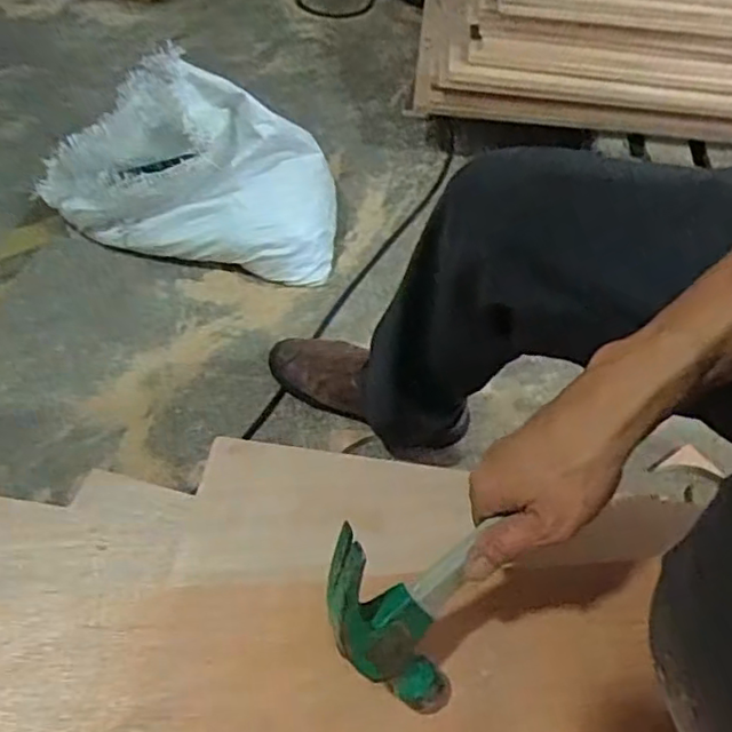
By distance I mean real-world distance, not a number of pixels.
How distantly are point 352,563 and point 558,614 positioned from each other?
0.653 feet

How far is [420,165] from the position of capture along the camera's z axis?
4.713 ft

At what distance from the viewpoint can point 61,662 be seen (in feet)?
1.551

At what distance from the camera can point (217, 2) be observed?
1915 mm

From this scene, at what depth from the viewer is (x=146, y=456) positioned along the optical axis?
2.942 feet

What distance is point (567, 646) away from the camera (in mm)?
493

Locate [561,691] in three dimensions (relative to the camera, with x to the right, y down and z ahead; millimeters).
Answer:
(127, 212, 470)

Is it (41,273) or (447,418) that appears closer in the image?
(447,418)

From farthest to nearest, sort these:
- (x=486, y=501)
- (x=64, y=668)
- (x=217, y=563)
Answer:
1. (x=217, y=563)
2. (x=64, y=668)
3. (x=486, y=501)

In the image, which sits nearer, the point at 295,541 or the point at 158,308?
the point at 295,541

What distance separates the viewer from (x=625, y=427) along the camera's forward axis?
37.2 cm

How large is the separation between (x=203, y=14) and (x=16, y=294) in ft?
3.861

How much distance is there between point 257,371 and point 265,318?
14.1 centimetres

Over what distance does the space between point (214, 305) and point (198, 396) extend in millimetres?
206

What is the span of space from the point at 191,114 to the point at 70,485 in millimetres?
595

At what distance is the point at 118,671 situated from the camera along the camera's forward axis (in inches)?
18.51

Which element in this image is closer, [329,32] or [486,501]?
[486,501]

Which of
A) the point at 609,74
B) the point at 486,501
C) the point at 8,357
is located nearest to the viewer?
the point at 486,501

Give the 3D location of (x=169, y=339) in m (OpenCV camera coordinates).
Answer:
(-0.290, -0.040, 1.069)

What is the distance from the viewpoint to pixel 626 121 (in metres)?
1.339

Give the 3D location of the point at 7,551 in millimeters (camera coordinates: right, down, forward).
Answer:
(-281, 146, 566)

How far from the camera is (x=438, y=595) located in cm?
42.3

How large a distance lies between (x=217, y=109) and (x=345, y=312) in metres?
0.368
